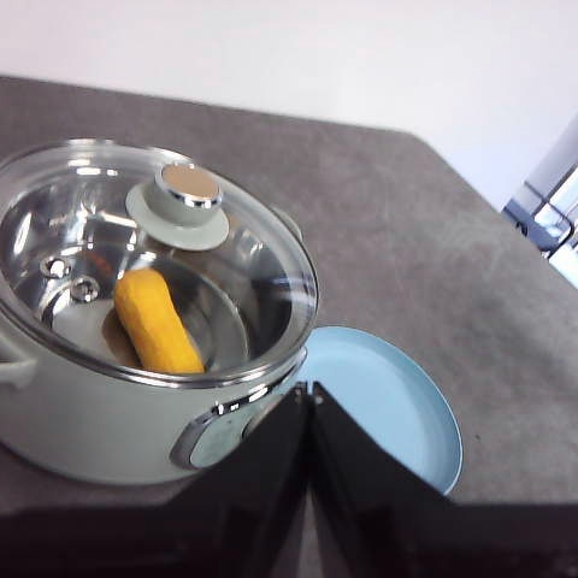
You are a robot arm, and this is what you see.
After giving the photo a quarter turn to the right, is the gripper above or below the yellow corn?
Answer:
below
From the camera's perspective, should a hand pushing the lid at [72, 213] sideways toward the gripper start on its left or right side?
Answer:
left
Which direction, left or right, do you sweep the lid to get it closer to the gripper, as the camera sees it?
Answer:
right
